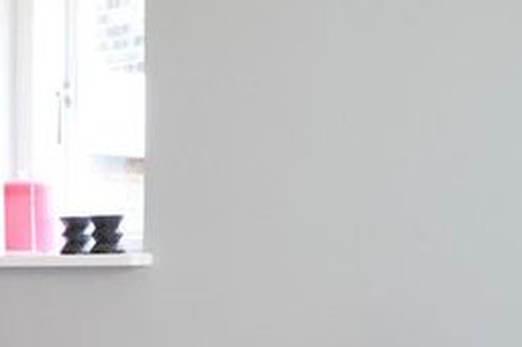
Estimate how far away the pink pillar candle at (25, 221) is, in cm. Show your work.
Edge pixels: (28, 180), (28, 253)
Actual size ≈ 15.4 cm
Apparent size = 253 - 180 = 73 px
Focal length ≈ 1540 px
Depth = focal length * actual size / apparent size = 1540 * 15.4 / 73 = 324.9 cm
